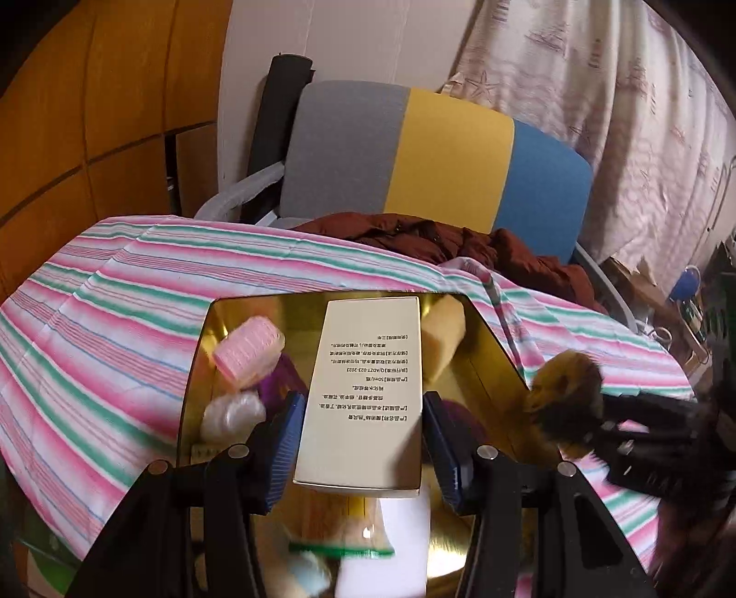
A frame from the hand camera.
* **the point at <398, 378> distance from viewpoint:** 118 mm
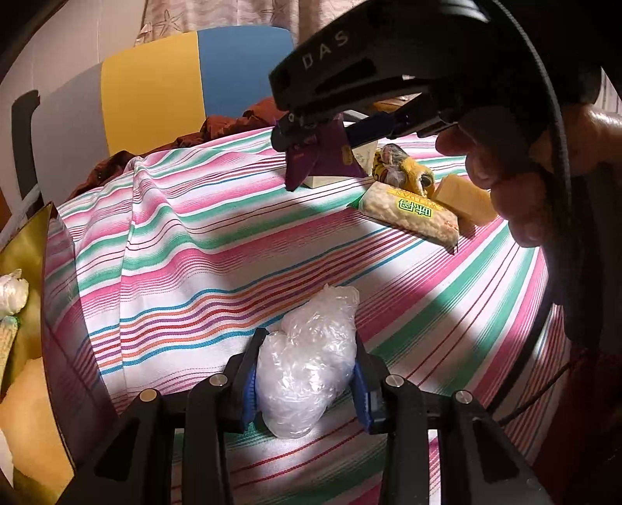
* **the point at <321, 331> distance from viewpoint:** 100 mm
